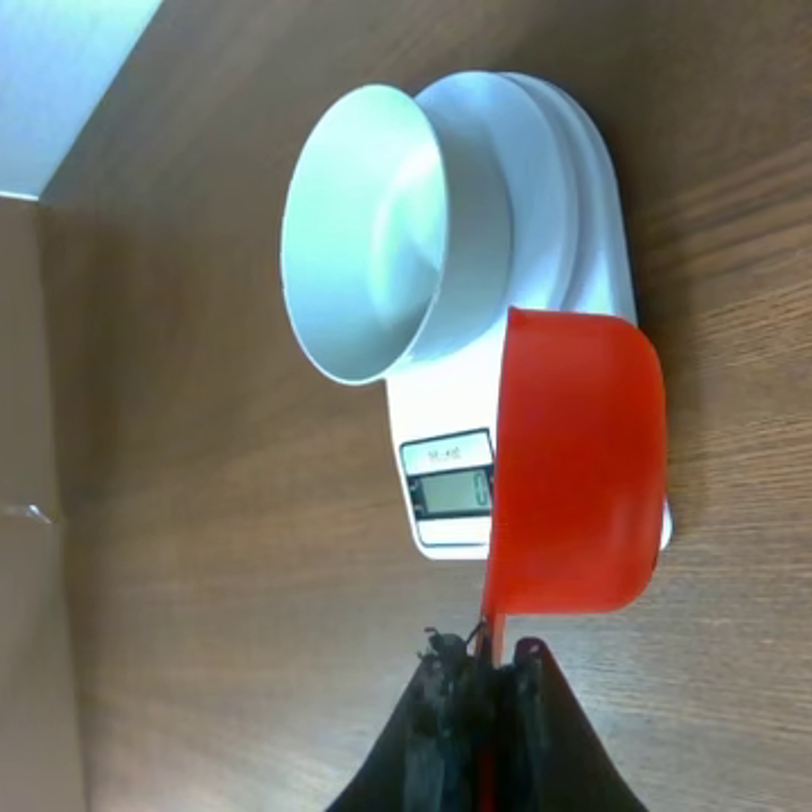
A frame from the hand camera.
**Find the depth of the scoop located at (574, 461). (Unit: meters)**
0.096 m.

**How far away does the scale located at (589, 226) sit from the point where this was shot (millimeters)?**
291 mm.

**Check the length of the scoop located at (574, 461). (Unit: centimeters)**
4.3 cm.

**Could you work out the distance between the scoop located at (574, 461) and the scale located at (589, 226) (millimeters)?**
211 mm.

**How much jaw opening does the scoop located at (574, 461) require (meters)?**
0.024 m.

